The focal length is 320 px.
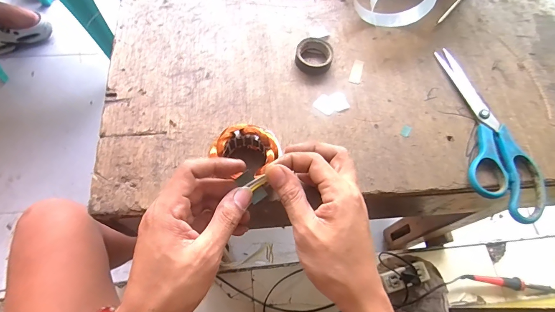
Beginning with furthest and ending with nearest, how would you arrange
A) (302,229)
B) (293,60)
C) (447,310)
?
(447,310) → (293,60) → (302,229)

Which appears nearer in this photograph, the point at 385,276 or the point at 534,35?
the point at 534,35

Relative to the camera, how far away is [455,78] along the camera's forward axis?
1.355 feet

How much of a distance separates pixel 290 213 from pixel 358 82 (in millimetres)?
221

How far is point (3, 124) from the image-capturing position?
109.1 cm

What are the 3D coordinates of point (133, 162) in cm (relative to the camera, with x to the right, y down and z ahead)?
(-15.7, 0.8, 34.4)

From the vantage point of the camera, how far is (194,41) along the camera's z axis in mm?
420

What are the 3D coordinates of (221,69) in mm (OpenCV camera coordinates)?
(-72, -110, 401)

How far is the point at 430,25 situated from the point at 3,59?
4.756 ft

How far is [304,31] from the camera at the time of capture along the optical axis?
0.434 m

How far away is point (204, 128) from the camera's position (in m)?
0.367

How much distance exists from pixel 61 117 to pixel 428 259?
126.4 centimetres

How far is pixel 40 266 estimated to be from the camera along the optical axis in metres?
0.390

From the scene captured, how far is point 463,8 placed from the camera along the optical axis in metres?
0.476

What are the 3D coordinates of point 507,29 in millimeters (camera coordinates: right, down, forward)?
(335, -184, 459)

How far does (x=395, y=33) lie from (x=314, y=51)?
12.3 cm

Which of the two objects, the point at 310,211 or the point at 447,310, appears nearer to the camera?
the point at 310,211

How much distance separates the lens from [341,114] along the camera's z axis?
1.254ft

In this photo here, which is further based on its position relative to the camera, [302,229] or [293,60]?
[293,60]

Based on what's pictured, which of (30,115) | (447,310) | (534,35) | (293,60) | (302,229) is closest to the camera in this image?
(302,229)

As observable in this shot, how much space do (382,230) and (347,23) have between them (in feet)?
2.446

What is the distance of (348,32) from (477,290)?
0.715 m

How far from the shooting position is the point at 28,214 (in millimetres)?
430
